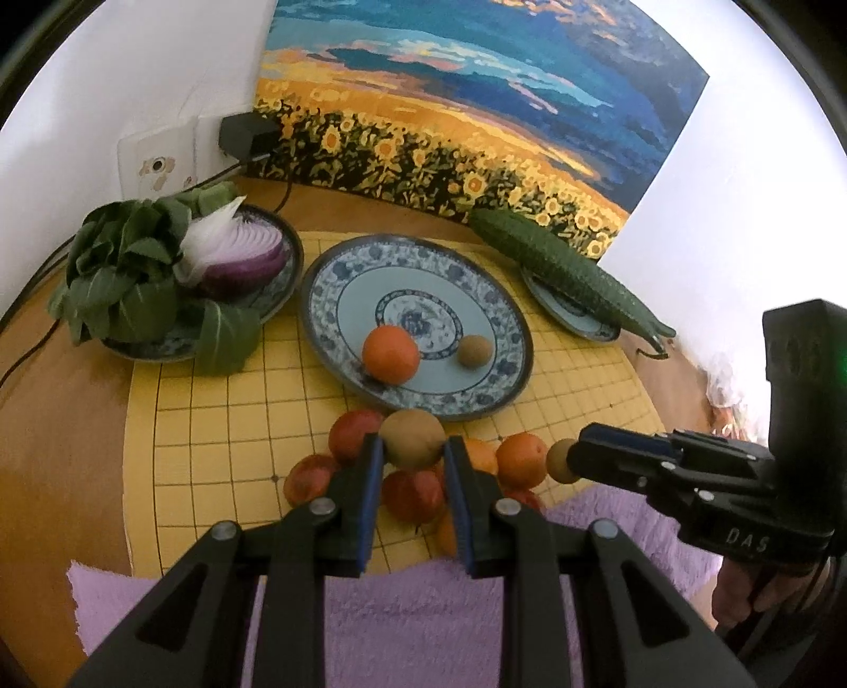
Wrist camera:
Question: Sliding the cut red onion straight sideways in the image until it meets the brown kiwi, which direction would it travel: left or right?
Answer: right

Question: Coming at the brown kiwi from the same side as the cut red onion: is that the left or right in the camera image?
Answer: left

Question: Which thirds line would the plate near (572, 313) have to cross the centre of the frame to reach: left or right?
Answer: left

